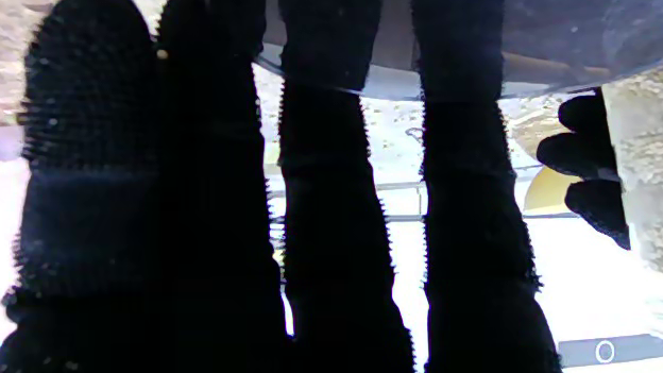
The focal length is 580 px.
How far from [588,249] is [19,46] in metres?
0.800

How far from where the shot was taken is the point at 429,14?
4.04 inches

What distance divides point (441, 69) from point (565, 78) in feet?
0.093

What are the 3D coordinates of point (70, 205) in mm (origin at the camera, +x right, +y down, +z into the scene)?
(-39, 2, 91)

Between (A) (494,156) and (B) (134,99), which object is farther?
(A) (494,156)

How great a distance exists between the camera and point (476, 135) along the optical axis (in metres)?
0.130

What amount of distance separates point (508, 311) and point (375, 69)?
56 millimetres

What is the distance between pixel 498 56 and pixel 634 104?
2.36 inches

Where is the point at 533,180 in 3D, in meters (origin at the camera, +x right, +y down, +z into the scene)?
(0.169, -0.006, 0.477)

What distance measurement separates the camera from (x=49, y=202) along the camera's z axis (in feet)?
0.299

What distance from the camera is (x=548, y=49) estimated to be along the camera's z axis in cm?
11.3

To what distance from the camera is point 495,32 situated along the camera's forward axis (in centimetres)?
10.8

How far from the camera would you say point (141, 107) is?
0.304 feet

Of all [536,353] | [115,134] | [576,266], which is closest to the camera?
[115,134]

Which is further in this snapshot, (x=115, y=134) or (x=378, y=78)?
(x=378, y=78)

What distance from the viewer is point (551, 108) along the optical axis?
26.9 cm

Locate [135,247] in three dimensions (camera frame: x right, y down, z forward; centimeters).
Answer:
(-3.0, 0.9, 9.3)

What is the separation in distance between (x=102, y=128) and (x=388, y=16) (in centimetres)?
5.2

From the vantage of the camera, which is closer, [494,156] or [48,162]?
[48,162]

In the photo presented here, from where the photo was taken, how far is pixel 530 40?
11.0 centimetres

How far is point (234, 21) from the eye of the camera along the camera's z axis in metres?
0.106

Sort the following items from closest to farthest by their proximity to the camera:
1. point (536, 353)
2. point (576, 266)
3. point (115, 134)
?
point (115, 134), point (536, 353), point (576, 266)
